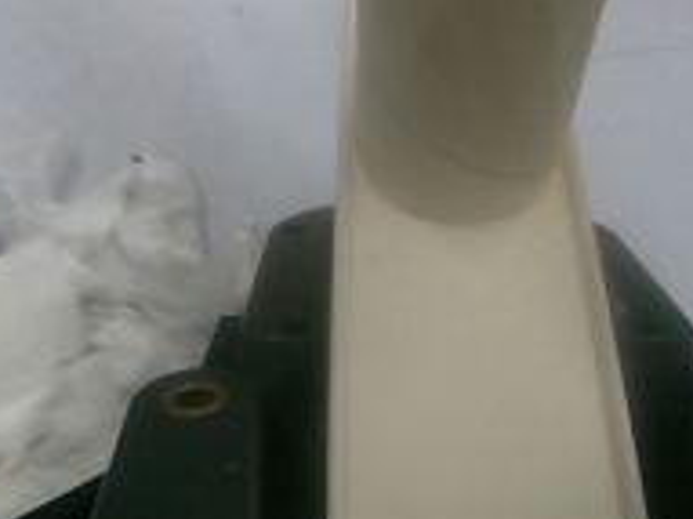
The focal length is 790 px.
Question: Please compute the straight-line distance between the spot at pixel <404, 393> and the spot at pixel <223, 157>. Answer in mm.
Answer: Approximately 137 millimeters

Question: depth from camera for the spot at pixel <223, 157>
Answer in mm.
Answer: Approximately 204 millimeters

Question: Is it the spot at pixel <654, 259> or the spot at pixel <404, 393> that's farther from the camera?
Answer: The spot at pixel <654, 259>

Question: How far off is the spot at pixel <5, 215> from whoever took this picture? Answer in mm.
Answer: Approximately 183 millimeters

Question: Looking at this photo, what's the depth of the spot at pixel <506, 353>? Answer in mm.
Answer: Approximately 80 millimeters

